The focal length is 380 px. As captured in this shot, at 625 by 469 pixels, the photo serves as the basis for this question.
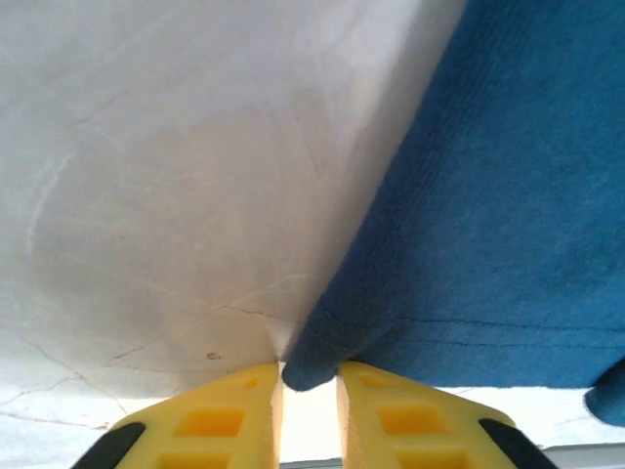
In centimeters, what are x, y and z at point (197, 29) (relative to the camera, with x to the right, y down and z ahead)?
(-1.3, -2.4, 4.4)

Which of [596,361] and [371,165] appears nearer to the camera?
[371,165]

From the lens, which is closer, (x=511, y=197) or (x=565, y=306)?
(x=511, y=197)

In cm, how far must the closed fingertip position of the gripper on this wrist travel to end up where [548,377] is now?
7.6

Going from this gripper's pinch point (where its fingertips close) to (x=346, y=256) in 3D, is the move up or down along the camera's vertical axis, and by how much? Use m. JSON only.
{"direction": "up", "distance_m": 0.031}

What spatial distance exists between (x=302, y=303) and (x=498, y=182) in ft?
0.137

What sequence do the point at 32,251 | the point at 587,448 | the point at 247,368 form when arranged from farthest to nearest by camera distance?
the point at 587,448
the point at 247,368
the point at 32,251

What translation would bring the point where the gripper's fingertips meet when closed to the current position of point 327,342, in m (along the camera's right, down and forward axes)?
(0.004, -0.013, -0.013)

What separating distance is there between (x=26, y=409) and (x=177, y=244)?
0.058 metres

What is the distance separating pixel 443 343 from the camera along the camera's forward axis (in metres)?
0.090

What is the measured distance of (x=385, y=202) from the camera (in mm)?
63

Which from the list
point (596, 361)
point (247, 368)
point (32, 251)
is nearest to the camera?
point (32, 251)

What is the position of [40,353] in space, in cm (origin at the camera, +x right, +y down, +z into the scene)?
(-5.1, 2.3, 7.3)

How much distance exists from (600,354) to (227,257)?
113 millimetres

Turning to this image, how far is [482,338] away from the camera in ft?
0.302

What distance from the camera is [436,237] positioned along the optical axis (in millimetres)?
68

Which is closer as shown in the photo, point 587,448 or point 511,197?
point 511,197

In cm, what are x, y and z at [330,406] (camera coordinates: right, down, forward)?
(0.7, 4.7, 10.5)

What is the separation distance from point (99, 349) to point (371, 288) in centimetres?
5.5

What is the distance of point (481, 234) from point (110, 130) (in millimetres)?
63

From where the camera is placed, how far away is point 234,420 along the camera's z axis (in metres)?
0.071

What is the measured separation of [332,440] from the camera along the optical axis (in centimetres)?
11.9

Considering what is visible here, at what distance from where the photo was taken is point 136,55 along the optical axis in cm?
4.5

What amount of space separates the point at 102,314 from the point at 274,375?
36 millimetres

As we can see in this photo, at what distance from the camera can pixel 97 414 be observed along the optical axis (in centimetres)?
8.9

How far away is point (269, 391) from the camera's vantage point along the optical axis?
7.4cm

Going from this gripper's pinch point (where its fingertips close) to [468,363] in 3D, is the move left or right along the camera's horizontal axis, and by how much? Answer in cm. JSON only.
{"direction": "right", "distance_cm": 4.1}
